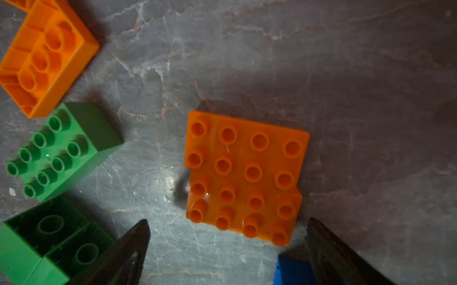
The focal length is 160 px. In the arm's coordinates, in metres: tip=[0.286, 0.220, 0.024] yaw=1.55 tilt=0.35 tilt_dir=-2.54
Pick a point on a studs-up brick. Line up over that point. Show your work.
Studs-up brick: pixel (243, 156)
Where the gripper would land: (223, 229)
Offset right in the image ≈ 0.010 m
Offset up in the image ≈ 0.042 m
Image right, in the arm's axes = (cos(yaw), sin(yaw)) = (cos(1.55), sin(1.55)) = (0.021, 1.000)
Image up, in the arm's axes = (-sin(yaw), cos(yaw)) = (-1.000, 0.021)
Move = offset right · image right + offset up · image up = 0.010 · (0.021, 1.000) + 0.042 · (-1.000, 0.021) = (-0.042, 0.011) m
New position = tip + move = (0.286, 0.220) + (-0.042, 0.011) = (0.244, 0.231) m
Distance to move = √((-0.042)² + 0.011²) = 0.043 m
Already lined up (within 0.02 m)? 0.043 ≥ 0.02, so no
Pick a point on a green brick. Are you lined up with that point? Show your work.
Green brick: pixel (76, 140)
Where the gripper would land: (223, 229)
Offset right in the image ≈ -0.080 m
Offset up in the image ≈ 0.050 m
Image right, in the arm's axes = (cos(yaw), sin(yaw)) = (cos(1.55), sin(1.55)) = (0.021, 1.000)
Image up, in the arm's axes = (-sin(yaw), cos(yaw)) = (-1.000, 0.021)
Move = offset right · image right + offset up · image up = -0.080 · (0.021, 1.000) + 0.050 · (-1.000, 0.021) = (-0.052, -0.079) m
New position = tip + move = (0.286, 0.220) + (-0.052, -0.079) = (0.234, 0.141) m
Distance to move = √((-0.052)² + (-0.079)²) = 0.095 m
Lined up (within 0.02 m)? 0.095 ≥ 0.02, so no
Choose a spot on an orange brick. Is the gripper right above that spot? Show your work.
Orange brick: pixel (54, 45)
Where the gripper would land: (223, 229)
Offset right in the image ≈ -0.098 m
Offset up in the image ≈ 0.099 m
Image right, in the arm's axes = (cos(yaw), sin(yaw)) = (cos(1.55), sin(1.55)) = (0.021, 1.000)
Image up, in the arm's axes = (-sin(yaw), cos(yaw)) = (-1.000, 0.021)
Move = offset right · image right + offset up · image up = -0.098 · (0.021, 1.000) + 0.099 · (-1.000, 0.021) = (-0.101, -0.096) m
New position = tip + move = (0.286, 0.220) + (-0.101, -0.096) = (0.185, 0.124) m
Distance to move = √((-0.101)² + (-0.096)²) = 0.139 m
Lined up (within 0.02 m)? 0.139 ≥ 0.02, so no
